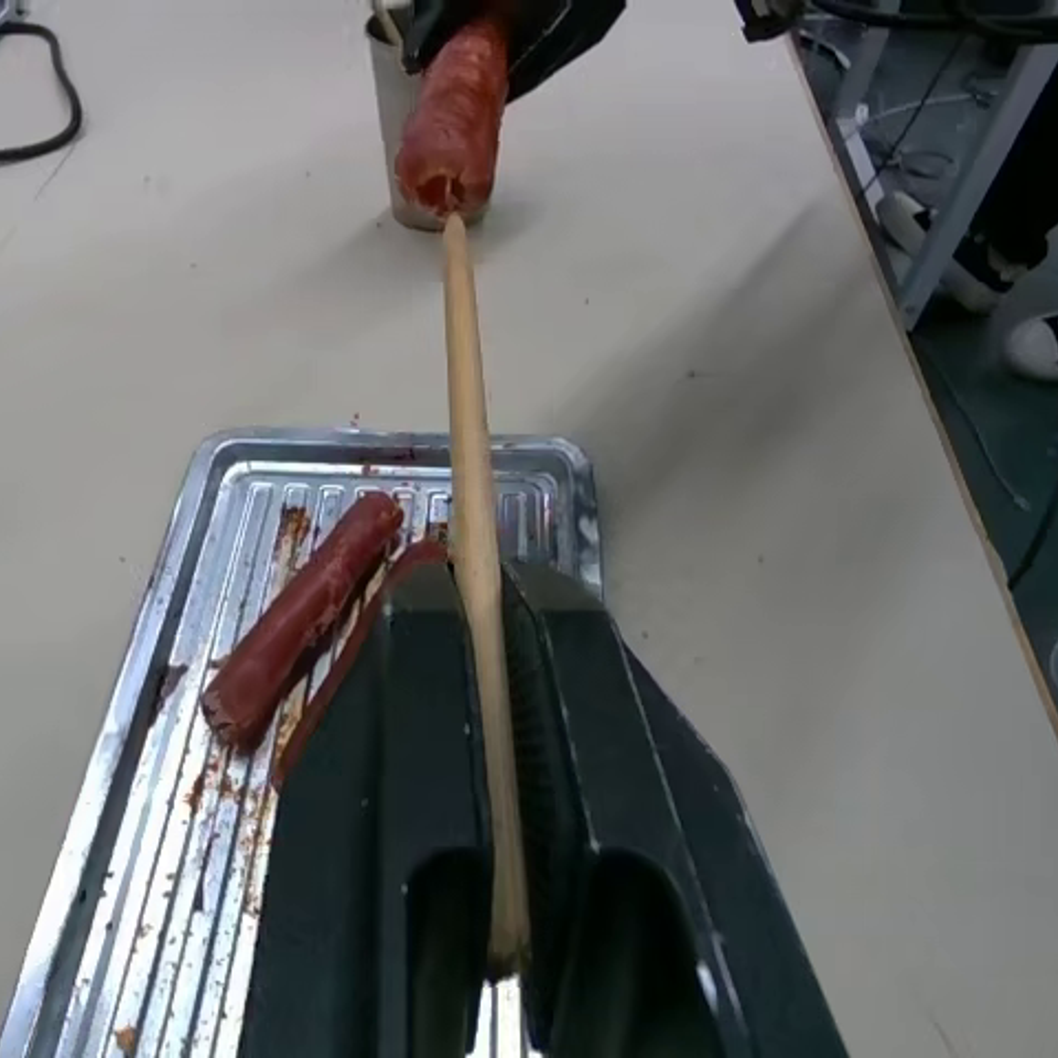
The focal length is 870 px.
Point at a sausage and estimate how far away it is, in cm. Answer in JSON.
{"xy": [243, 695], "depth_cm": 23.0}
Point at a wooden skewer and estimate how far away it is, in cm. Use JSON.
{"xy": [472, 486], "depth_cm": 9.3}
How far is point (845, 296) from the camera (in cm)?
36.4
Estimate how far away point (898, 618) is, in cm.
25.6
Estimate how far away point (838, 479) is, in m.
0.294
